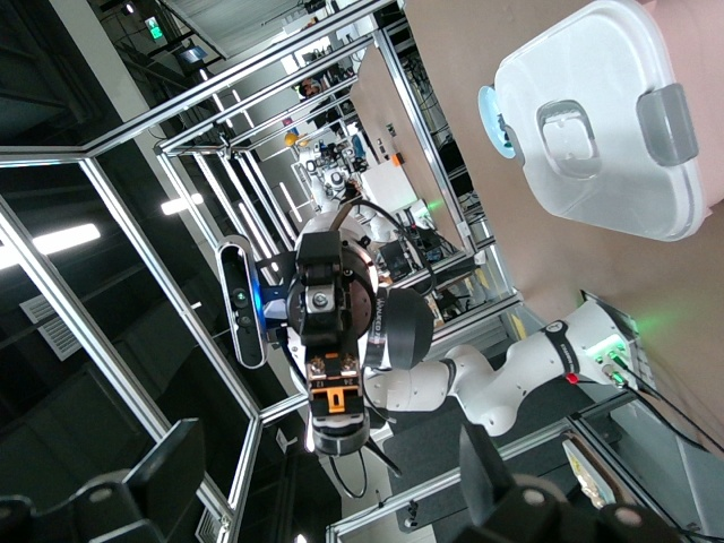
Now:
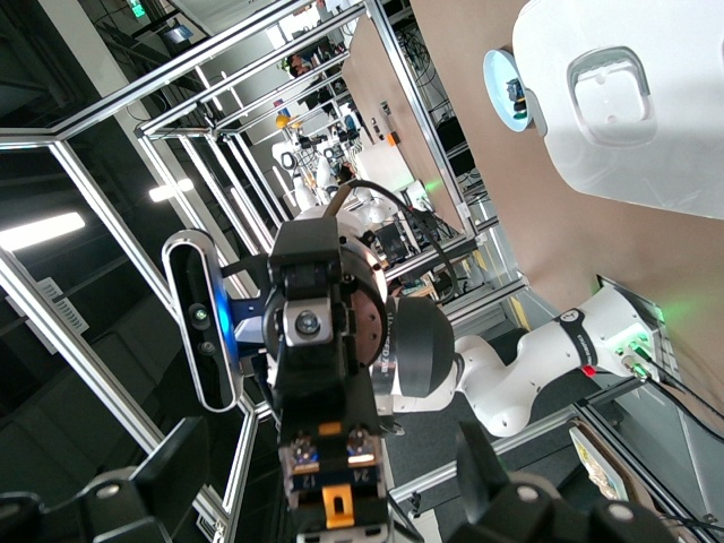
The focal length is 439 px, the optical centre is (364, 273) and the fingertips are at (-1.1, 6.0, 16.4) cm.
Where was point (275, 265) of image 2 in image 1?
[300, 263]
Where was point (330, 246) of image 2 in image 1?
[336, 251]
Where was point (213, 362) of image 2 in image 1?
[248, 332]
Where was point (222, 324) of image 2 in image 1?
[256, 303]
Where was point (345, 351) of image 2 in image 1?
[343, 318]
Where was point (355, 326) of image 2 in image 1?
[351, 304]
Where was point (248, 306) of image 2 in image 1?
[274, 291]
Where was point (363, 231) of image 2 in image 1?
[361, 236]
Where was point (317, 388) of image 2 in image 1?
[325, 336]
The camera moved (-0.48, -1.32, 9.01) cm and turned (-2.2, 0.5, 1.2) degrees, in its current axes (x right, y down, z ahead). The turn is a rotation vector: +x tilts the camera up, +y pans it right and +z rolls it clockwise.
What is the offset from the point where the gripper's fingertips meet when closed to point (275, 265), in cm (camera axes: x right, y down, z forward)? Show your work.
Match in image 1: (300, 263)
Lens distortion: small
Without the rotation = (300, 263) rotated by (2.2, -0.5, -1.2) degrees = (296, 247)
Disparity in x = 296 - 275 = 21 px
Pixels from centre = 296 - 364 = -68 px
Depth = (focal length * move right - pixels from centre * move ahead) / disparity = (439 * (-0.48) - (-68) * 9.01) / 21 = (-210.72 - (-612.68)) / 21 = 401.96 / 21 = 19.1 cm
Right of the camera = (x - centre x) * depth / focal length = (275 - 364) * 19.1 / 439 = -3.9 cm
Down from the camera = (y - centre y) * depth / focal length = (265 - 273) * 19.1 / 439 = -0.3 cm
From the fingertips = (right, down, depth) - fingertips = (-3.9, -0.3, 19.1) - (-1.1, 6.0, 16.4) = (-2.8, -6.3, 2.7) cm
Between the fingers? no
